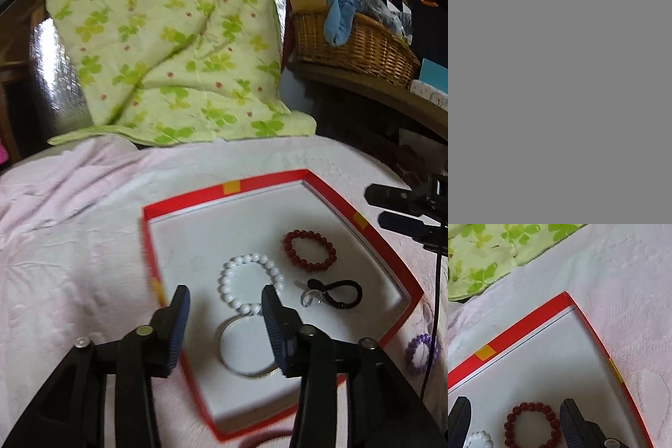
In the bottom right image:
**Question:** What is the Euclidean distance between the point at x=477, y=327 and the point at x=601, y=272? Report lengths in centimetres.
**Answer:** 26.0 centimetres

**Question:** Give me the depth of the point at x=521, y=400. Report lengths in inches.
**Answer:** 8.9 inches

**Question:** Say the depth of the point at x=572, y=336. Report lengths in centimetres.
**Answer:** 24.5 centimetres

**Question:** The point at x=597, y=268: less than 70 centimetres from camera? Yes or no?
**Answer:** yes

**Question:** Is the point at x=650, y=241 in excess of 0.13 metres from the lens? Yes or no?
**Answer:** yes

